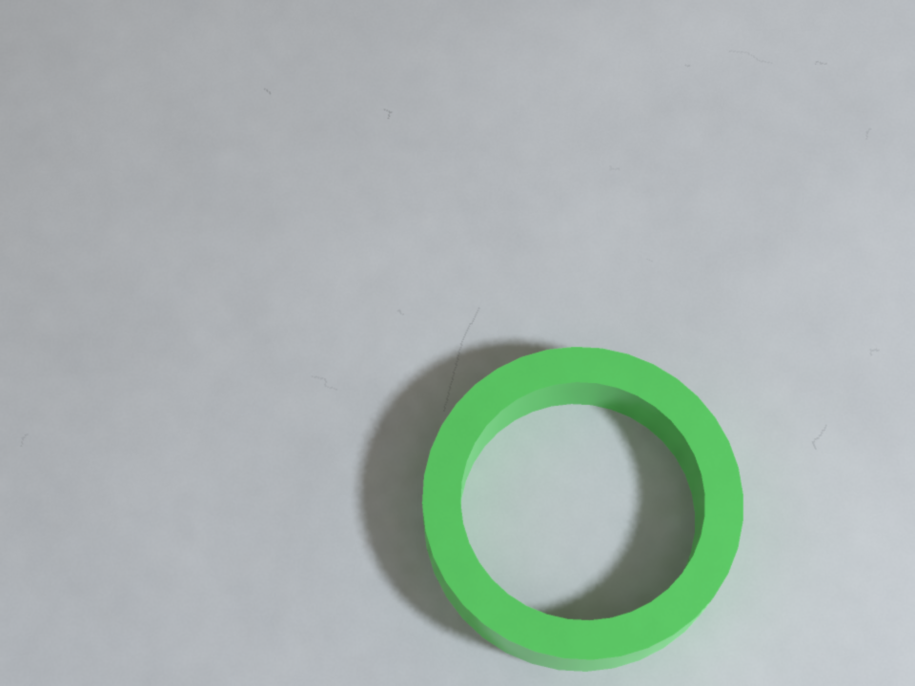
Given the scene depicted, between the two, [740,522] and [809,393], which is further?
[809,393]

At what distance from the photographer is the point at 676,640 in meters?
0.56

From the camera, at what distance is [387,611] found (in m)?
0.56

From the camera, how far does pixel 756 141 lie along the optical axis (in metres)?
0.62

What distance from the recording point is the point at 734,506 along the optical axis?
55.0 centimetres

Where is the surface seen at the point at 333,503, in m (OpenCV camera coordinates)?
(-0.040, 0.052, 0.574)

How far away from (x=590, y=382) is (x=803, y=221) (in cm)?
10.3

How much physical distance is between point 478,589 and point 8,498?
0.517 ft

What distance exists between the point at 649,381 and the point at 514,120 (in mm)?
114

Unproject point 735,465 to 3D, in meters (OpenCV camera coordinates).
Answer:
(0.087, 0.038, 0.554)

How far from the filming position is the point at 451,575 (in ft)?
1.78

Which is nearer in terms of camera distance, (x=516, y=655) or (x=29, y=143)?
(x=516, y=655)

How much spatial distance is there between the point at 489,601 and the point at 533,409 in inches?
2.85

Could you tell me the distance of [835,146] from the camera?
61.6 centimetres

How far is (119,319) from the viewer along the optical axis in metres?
0.59

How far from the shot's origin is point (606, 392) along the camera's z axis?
56.8cm

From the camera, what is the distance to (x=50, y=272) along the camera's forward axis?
59.9 cm

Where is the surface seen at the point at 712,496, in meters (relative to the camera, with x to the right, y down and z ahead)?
(0.079, 0.048, 0.550)

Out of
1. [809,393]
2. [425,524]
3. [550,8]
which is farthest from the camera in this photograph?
[550,8]

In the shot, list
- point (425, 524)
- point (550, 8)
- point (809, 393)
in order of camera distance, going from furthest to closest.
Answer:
point (550, 8), point (809, 393), point (425, 524)

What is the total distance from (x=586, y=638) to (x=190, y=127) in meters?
0.23

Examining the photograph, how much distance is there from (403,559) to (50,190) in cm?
17.8
